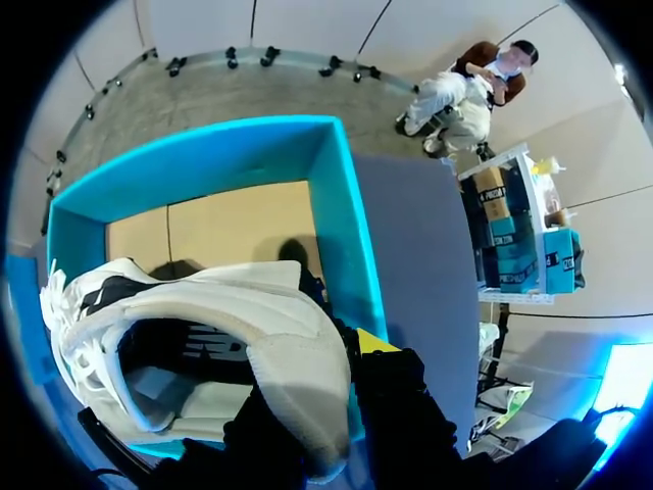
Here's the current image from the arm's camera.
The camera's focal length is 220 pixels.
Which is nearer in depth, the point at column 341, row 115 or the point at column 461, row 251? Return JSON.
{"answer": "point at column 461, row 251"}
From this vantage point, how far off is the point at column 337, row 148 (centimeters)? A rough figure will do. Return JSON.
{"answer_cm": 17}
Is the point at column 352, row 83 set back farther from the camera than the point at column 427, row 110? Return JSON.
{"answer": true}
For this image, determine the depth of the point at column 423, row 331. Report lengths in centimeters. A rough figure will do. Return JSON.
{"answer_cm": 33}
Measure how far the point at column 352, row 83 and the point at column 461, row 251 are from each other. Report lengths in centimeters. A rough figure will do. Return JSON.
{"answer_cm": 160}
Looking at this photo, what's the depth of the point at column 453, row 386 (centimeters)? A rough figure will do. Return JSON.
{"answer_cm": 35}
